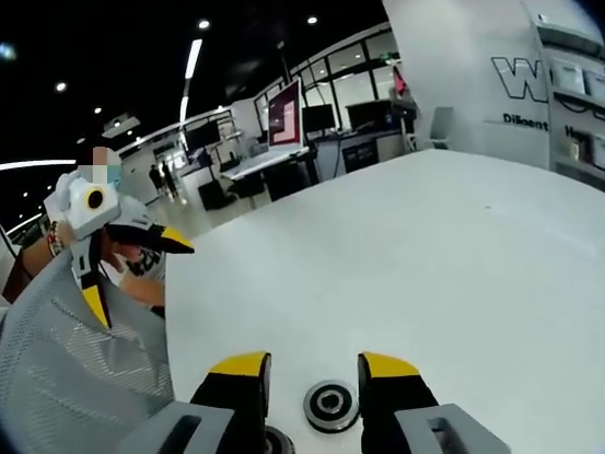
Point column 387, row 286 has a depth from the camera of 25.5 cm.
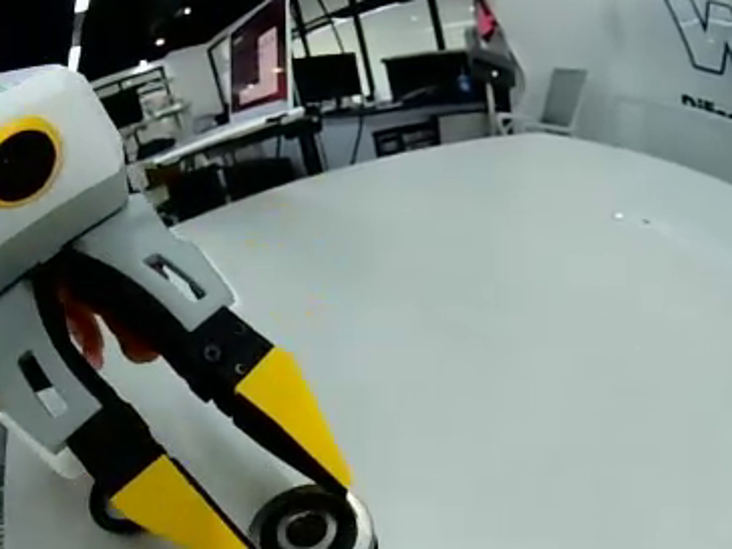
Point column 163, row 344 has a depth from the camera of 12.8 cm.
